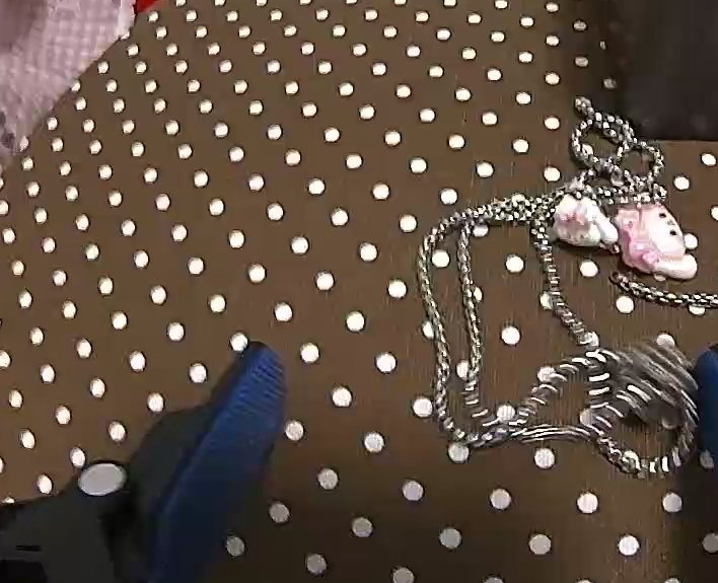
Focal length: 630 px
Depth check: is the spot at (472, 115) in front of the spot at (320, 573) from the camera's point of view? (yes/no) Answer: no
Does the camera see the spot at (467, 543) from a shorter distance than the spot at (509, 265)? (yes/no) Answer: yes
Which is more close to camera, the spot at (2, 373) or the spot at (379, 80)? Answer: The spot at (2, 373) is nearer the lens.
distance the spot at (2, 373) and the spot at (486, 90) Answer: Around 5.8in.
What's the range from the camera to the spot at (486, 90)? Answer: 6.2in or so.
